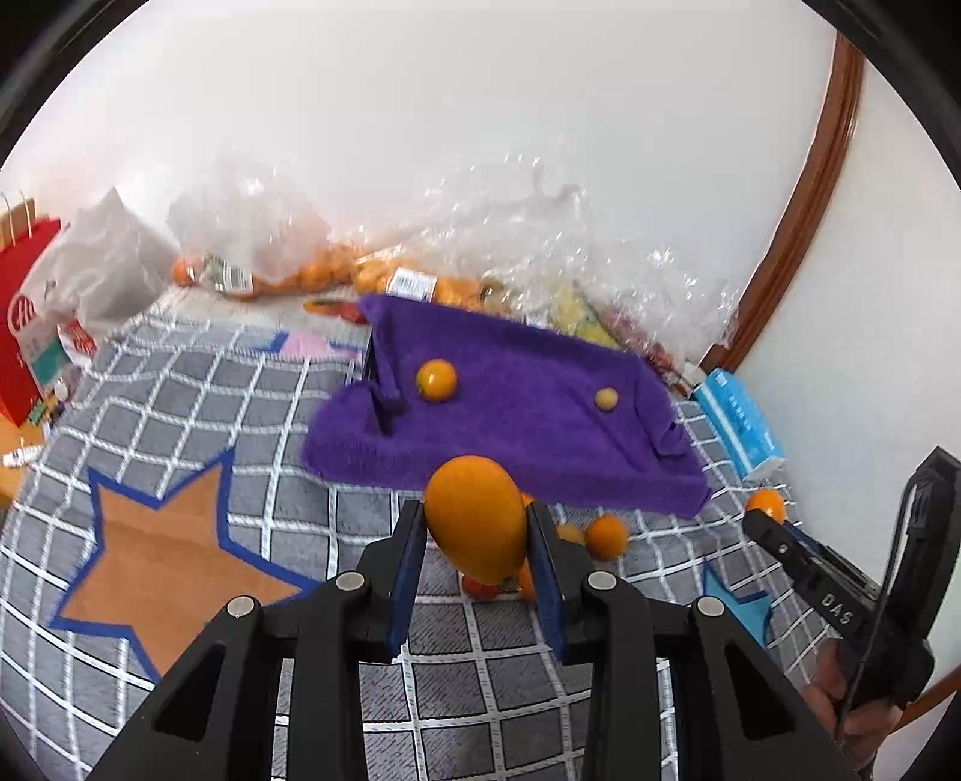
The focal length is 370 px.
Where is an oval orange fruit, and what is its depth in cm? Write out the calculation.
Pixel: (472, 500)
Opposite edges: (438, 545), (519, 491)
Apparent size = √((519 − 438)² + (545 − 491)²) = 97 px
Physical size ≈ 2.9 cm
Depth = focal length × physical size ÷ apparent size = 370 × 2.9 ÷ 97 = 11.1 cm
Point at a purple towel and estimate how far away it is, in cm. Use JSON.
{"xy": [522, 408], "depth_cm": 35.0}
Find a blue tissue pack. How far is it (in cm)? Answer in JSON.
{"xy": [755, 451], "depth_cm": 37.3}
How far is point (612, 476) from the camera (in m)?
0.276
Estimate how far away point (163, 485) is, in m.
0.179
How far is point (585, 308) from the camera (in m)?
0.457
